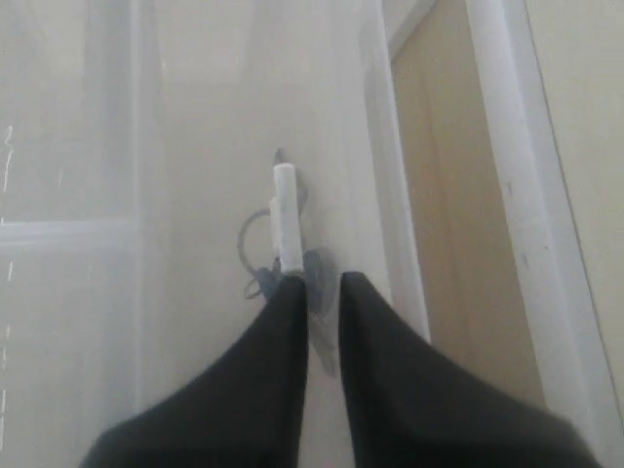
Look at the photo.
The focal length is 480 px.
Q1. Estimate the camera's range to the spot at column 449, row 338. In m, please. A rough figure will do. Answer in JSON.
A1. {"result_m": 0.26}

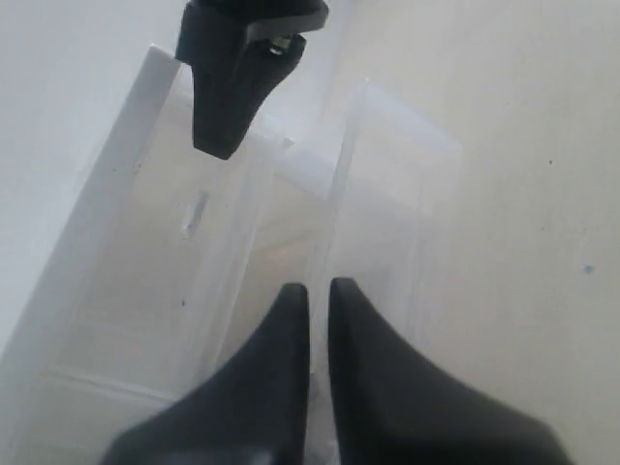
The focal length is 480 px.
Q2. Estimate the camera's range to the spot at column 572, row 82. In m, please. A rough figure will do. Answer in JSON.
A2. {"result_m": 0.32}

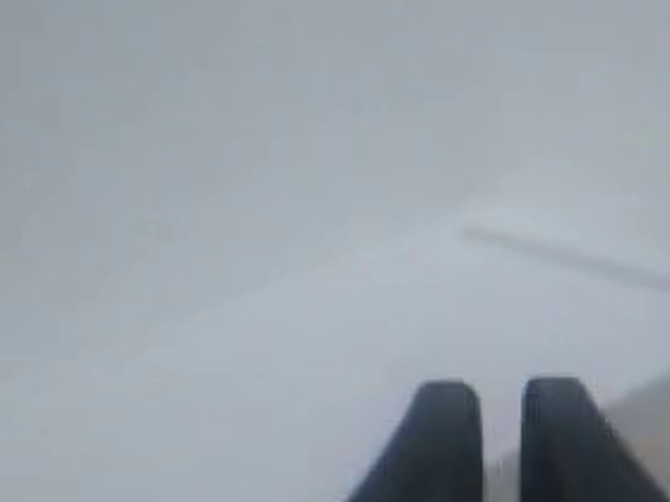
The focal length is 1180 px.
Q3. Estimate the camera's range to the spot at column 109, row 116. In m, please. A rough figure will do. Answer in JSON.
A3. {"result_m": 0.55}

